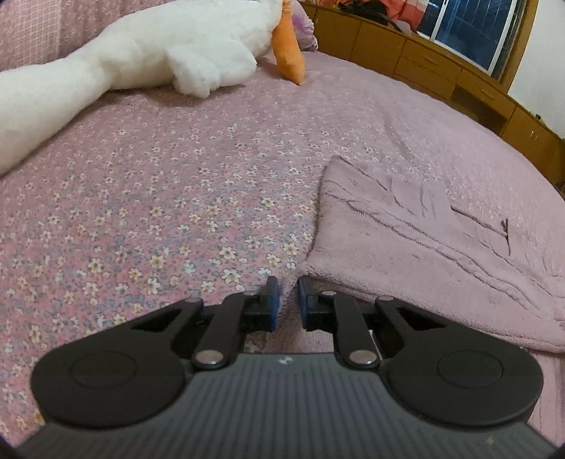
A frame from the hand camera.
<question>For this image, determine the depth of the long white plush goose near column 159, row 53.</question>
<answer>0.315 meters.</answer>
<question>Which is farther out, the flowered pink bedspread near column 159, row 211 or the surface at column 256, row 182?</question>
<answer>The surface at column 256, row 182.</answer>
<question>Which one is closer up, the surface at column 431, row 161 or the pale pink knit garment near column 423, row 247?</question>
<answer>The pale pink knit garment near column 423, row 247.</answer>
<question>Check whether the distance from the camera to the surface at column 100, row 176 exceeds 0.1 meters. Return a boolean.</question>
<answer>True</answer>
